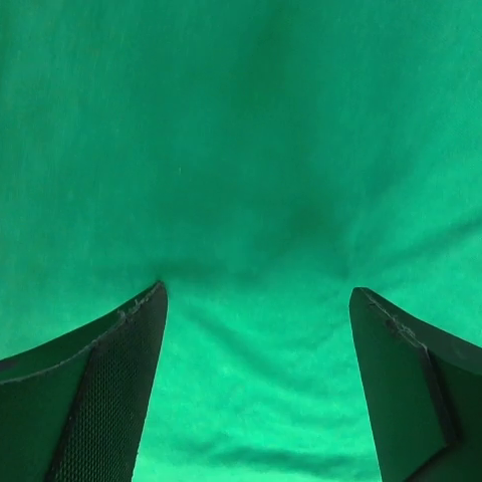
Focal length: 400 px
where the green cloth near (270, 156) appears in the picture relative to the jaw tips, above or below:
above
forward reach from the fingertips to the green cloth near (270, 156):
22mm
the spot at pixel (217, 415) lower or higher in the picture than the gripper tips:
lower
